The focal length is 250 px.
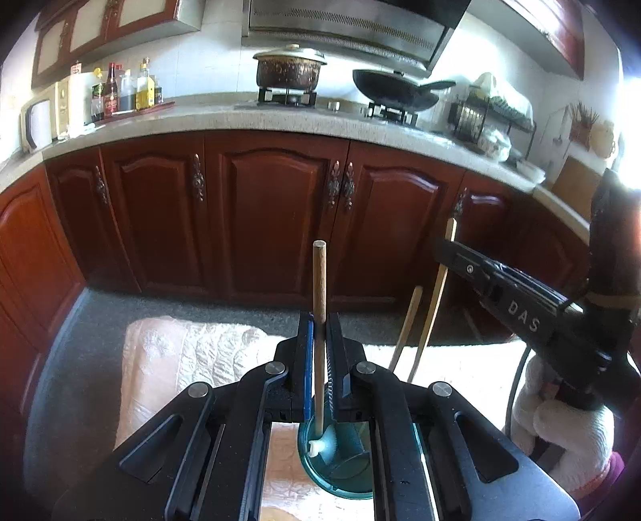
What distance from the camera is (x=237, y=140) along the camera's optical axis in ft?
1.91

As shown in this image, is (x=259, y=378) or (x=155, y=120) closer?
(x=259, y=378)

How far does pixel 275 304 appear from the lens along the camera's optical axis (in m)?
1.01

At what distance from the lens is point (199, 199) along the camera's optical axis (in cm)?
68.0

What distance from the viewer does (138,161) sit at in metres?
0.57

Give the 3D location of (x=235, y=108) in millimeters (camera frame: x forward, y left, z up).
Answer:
(570, 228, 433)

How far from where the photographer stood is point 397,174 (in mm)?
677

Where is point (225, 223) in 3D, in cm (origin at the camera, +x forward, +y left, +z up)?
(74.6, 29.0, 12.5)

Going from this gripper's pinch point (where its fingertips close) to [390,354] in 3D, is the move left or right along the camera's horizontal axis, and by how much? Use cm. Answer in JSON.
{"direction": "right", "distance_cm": 10.6}

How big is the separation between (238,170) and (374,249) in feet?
1.70

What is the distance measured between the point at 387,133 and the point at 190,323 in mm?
630

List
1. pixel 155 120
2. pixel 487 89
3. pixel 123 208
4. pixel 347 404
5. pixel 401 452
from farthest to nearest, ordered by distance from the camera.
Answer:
pixel 487 89 → pixel 123 208 → pixel 155 120 → pixel 347 404 → pixel 401 452

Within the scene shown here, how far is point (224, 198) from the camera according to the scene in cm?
69.2

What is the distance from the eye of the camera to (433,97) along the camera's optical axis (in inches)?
26.34

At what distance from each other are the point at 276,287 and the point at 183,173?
0.54m

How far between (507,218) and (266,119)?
37.99 inches

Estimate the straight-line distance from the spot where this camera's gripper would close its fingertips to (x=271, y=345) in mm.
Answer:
204

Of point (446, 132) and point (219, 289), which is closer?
point (219, 289)

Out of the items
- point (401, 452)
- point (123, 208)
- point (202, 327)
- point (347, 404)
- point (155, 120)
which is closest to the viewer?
point (401, 452)

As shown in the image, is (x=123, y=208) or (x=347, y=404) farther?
(x=123, y=208)

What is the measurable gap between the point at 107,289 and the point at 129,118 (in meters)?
0.81

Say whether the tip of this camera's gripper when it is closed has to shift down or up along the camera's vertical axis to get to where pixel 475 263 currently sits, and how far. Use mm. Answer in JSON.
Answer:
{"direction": "up", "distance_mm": 34}

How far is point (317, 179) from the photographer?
0.68 m

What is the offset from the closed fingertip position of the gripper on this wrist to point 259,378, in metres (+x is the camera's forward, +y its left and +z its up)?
(-0.056, 0.019, -0.004)

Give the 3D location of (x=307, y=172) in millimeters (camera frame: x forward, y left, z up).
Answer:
(665, 27, 254)

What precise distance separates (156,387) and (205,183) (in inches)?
22.77

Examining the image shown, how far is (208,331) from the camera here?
12.24 inches
